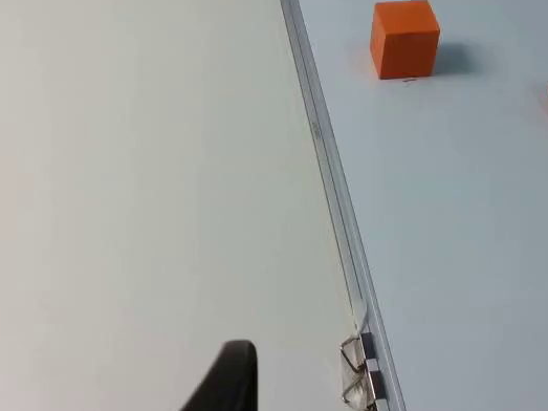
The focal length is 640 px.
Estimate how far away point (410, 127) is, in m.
0.56
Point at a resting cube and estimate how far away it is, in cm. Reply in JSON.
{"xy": [404, 29], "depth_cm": 56.2}
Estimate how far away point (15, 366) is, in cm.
41.1
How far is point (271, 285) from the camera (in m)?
0.46
